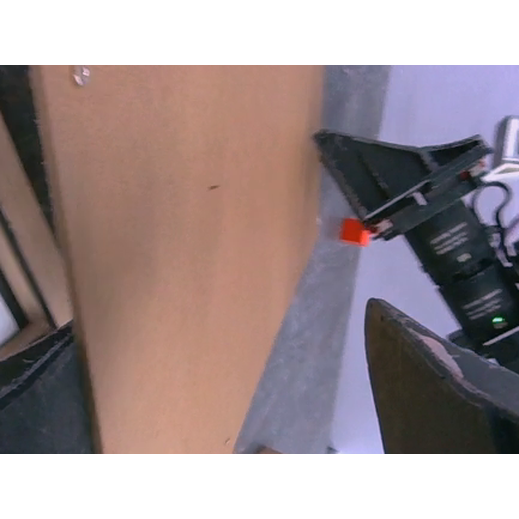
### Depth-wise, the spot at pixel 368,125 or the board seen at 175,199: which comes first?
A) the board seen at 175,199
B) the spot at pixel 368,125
A

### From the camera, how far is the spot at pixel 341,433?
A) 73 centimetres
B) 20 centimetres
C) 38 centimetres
A

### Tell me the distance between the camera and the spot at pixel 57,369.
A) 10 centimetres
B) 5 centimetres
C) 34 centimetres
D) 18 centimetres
A

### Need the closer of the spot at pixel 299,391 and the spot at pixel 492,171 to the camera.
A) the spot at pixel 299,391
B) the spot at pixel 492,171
B

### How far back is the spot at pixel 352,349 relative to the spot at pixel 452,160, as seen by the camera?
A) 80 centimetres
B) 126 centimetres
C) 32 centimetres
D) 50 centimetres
C

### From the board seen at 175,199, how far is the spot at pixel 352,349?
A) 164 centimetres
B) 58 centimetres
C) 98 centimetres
B

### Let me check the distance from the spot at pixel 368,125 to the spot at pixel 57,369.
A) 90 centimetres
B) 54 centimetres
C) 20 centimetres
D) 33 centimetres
B

